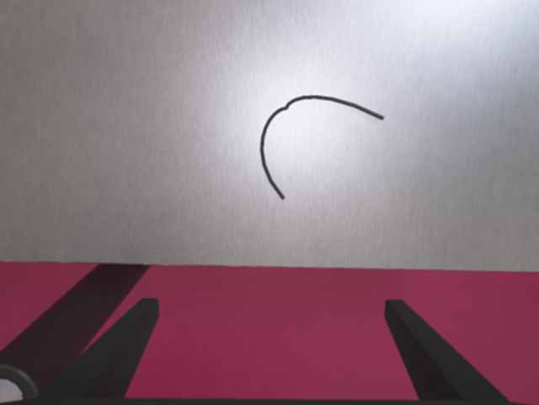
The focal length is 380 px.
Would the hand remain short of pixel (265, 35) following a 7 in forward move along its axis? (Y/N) Y
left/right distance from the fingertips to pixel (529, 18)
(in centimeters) 25.9 cm to the right
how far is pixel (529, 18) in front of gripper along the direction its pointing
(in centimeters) 28.9 cm
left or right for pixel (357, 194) right
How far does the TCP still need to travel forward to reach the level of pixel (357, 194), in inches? 11.5 in
